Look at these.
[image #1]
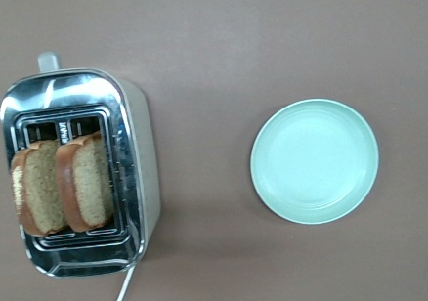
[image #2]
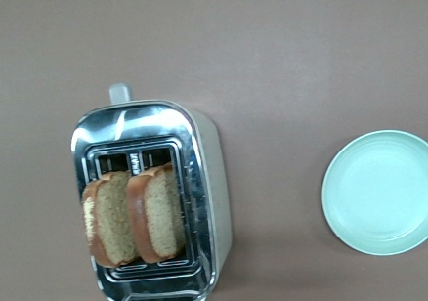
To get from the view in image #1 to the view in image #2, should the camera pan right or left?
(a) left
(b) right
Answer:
(a)
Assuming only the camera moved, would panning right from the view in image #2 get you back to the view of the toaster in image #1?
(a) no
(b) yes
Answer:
(b)
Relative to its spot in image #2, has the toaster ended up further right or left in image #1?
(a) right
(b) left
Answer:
(b)
